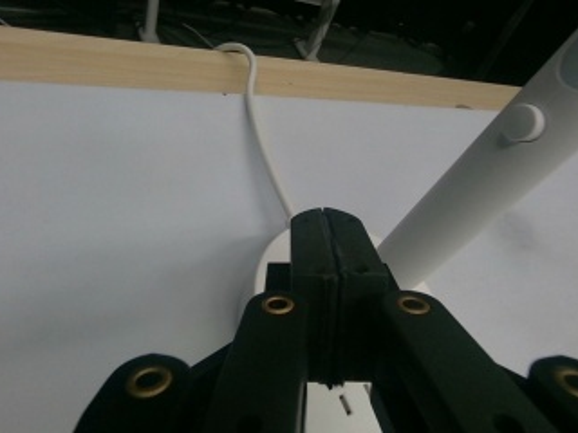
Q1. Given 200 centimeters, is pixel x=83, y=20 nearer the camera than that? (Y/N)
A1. Y

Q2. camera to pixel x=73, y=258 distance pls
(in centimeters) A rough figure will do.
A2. 18

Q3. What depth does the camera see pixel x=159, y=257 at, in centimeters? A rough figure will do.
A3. 20

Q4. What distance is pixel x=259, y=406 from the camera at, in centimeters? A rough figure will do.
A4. 5

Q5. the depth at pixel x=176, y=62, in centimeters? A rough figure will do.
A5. 33

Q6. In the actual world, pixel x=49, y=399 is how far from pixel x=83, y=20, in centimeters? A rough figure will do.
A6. 150

